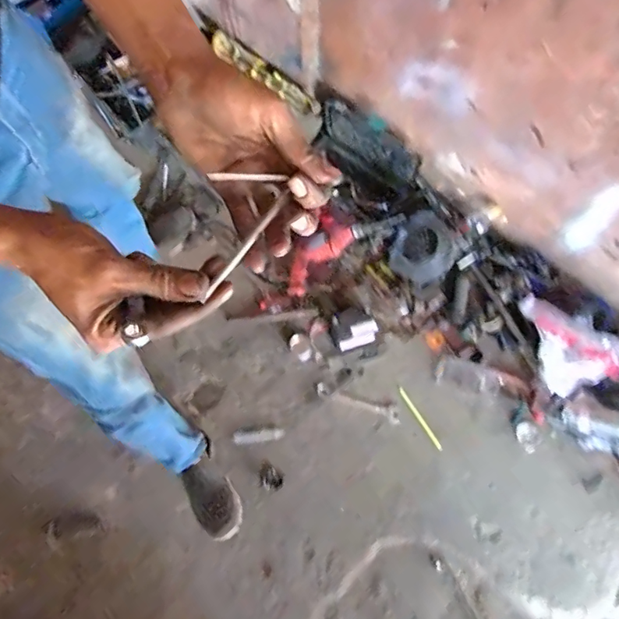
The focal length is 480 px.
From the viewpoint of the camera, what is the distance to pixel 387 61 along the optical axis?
1127 millimetres

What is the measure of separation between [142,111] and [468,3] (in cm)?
92.3

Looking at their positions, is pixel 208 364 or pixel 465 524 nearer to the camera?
pixel 465 524

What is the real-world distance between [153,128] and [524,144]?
40.42 inches

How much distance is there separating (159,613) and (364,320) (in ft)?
2.75

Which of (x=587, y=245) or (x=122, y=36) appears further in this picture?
(x=587, y=245)

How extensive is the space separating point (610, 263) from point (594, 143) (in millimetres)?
337

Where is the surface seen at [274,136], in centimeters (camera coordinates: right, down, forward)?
(-2.4, -12.0, 33.5)

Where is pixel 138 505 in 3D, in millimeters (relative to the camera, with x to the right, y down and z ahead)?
(-429, 491, 1209)

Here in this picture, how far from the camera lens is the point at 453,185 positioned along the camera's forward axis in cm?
130.8

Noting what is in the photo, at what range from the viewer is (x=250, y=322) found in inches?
52.83

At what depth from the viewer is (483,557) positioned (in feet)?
3.75

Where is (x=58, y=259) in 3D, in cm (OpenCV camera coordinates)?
(-16.5, -3.3, 31.8)

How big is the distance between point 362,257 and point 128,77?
2.918 feet

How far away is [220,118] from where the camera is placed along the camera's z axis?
332 millimetres

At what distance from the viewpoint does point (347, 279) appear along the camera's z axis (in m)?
1.33

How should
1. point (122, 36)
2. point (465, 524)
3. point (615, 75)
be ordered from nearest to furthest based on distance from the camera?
point (122, 36)
point (615, 75)
point (465, 524)

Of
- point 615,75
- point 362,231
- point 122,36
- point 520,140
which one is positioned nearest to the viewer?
point 122,36

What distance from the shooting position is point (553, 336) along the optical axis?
1.19 meters

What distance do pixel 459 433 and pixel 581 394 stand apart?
0.31 meters

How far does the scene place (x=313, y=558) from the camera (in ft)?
3.80

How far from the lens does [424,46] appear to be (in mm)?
1018

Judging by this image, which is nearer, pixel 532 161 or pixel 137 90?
pixel 532 161
